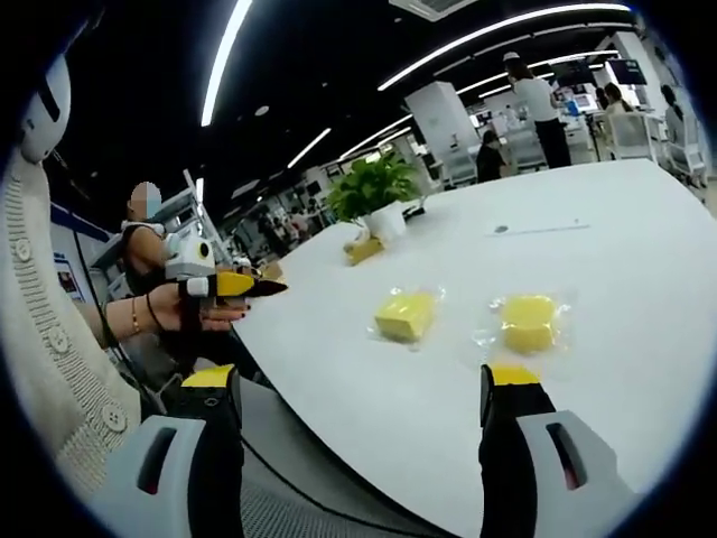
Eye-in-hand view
### The spot at x=396, y=270 is less than 100 cm from camera, true?
yes

### What's the z-distance of the spot at x=444, y=235 from the camera? In cm, please.
around 68.1 cm

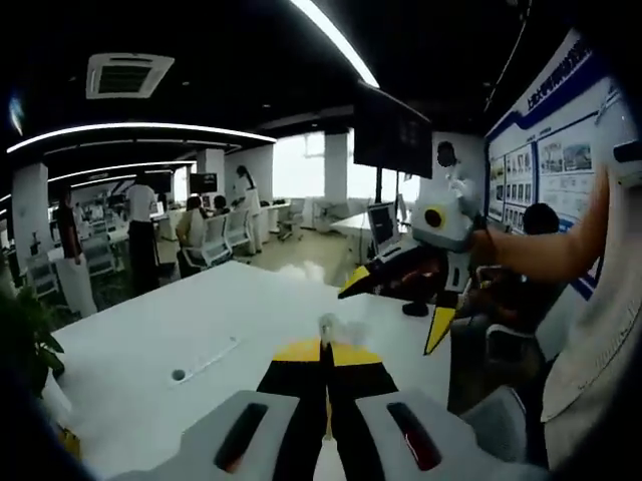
### The spot at x=316, y=118 is less than 200 cm from camera, true?
no

### What's the z-distance of the spot at x=258, y=325 from the camera? In cm, please.
around 62.9 cm

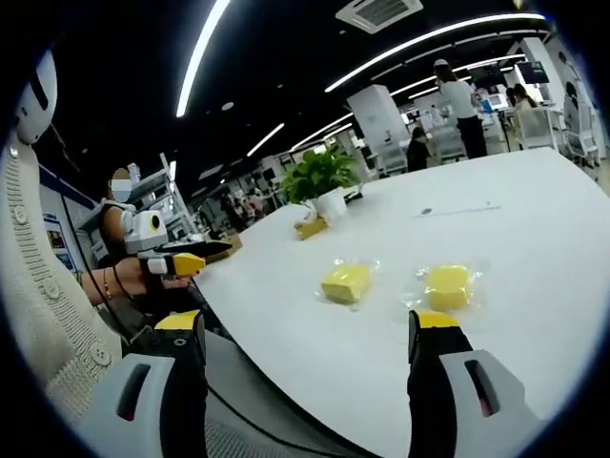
### The spot at x=367, y=126 is less than 1000 cm from camera, true?
yes

### What's the z-distance of the spot at x=256, y=325 from the camera? In cm, please.
around 42.7 cm

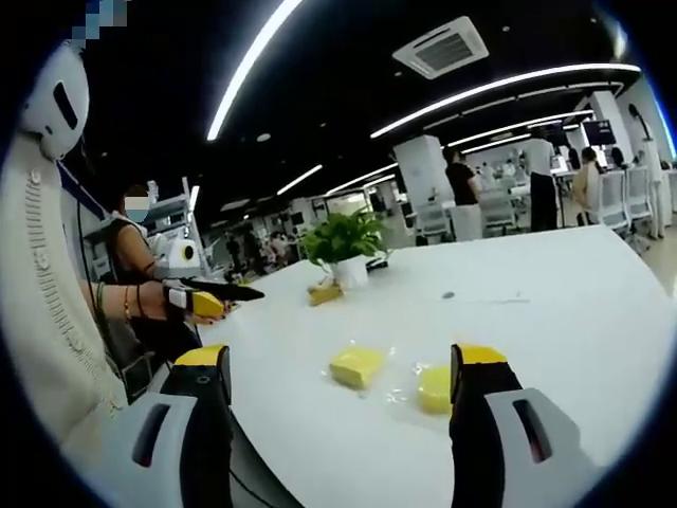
### The spot at x=368, y=323 is less than 30 cm from camera, true?
no

### What's the z-distance of the spot at x=425, y=76 from the camera? In cm, please.
around 205.6 cm

